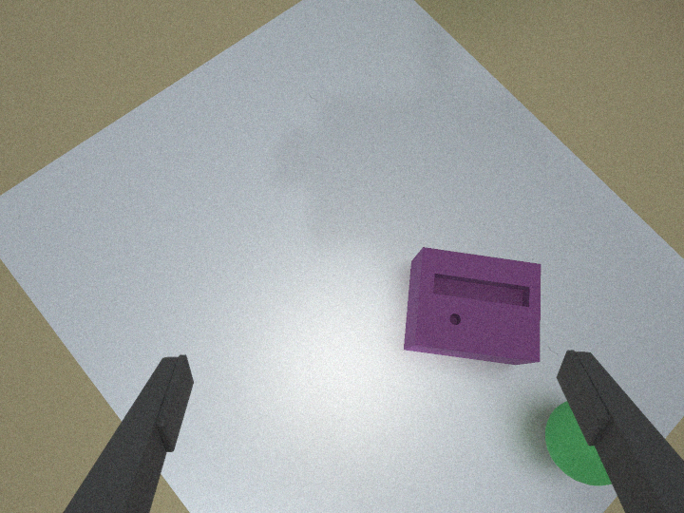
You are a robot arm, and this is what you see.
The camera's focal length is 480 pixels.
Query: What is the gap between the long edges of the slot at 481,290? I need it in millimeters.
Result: 10
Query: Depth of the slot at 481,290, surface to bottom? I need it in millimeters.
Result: 8
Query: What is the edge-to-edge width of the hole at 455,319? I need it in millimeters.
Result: 6
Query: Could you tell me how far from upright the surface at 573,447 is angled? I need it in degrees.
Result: 38
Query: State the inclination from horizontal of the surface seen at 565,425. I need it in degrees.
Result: 64
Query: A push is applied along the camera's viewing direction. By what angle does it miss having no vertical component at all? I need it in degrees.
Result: 74
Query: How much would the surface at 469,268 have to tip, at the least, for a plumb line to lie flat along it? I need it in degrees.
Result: 90
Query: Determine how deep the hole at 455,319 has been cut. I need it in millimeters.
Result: 6
